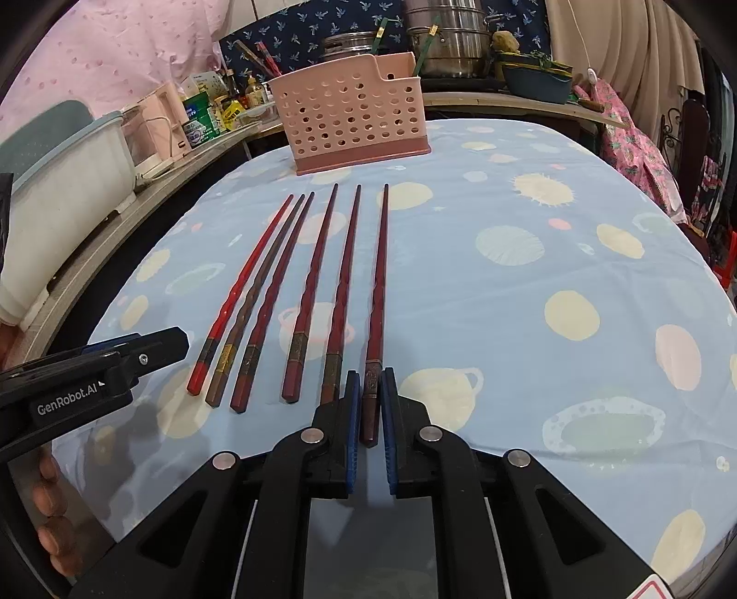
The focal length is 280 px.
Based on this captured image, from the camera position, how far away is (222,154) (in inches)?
19.61

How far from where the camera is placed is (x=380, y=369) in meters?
0.13

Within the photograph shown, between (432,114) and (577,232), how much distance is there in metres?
0.61

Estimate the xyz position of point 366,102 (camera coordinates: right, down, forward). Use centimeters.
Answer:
(-0.5, -25.0, 27.8)

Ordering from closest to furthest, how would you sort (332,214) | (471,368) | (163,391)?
(471,368) < (163,391) < (332,214)

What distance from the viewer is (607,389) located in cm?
9.7

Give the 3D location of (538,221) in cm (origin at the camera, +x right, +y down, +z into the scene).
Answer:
(13.2, -6.9, 18.9)

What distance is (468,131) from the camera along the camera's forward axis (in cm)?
38.5

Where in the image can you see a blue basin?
(536, 80)

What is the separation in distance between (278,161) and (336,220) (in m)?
0.31

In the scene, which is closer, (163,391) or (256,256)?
(163,391)

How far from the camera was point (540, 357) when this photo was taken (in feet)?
0.39

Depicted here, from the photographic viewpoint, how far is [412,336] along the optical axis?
14.5 cm

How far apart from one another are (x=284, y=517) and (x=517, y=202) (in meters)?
0.26

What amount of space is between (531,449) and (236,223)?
333 millimetres

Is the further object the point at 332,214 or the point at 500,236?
the point at 332,214

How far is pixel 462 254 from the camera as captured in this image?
179 millimetres

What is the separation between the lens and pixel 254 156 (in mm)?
723
